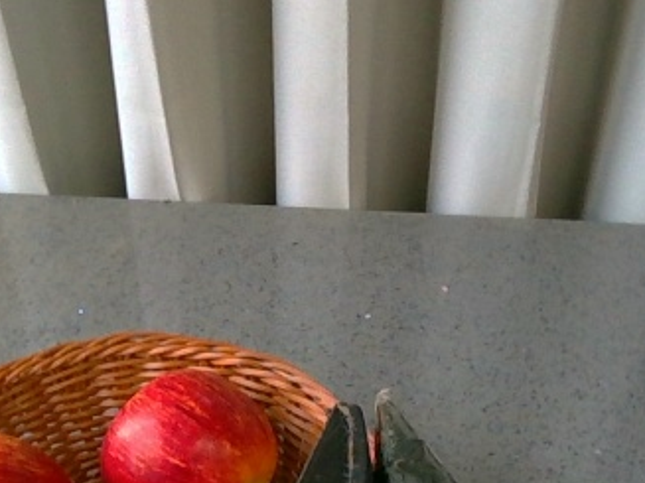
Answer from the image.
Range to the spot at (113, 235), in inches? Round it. 25 in
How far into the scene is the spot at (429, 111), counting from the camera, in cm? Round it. 67 cm
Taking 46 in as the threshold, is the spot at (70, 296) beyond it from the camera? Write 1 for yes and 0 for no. 0
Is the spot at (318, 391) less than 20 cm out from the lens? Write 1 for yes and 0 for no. 0
